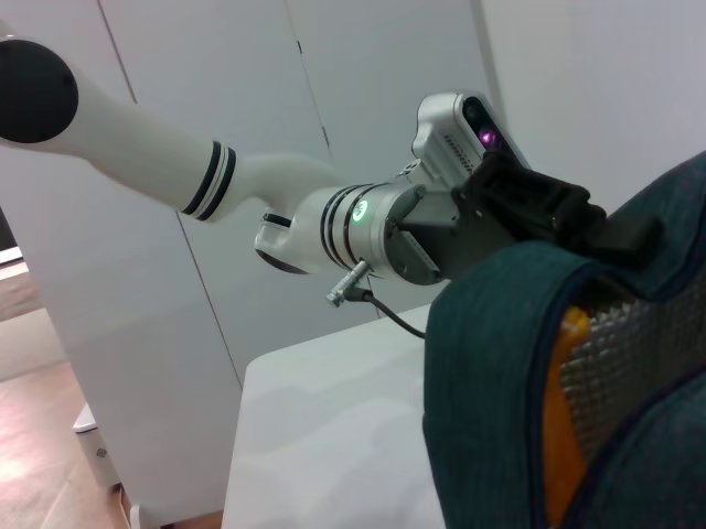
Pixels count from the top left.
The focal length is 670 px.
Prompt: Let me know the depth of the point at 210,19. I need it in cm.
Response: 141.9 cm.

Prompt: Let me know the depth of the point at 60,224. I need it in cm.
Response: 154.9 cm.

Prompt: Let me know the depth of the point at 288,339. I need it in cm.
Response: 160.4 cm.

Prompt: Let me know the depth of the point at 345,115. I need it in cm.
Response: 145.3 cm.

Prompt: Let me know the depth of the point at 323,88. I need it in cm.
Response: 144.2 cm.

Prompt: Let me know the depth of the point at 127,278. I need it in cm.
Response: 158.1 cm.

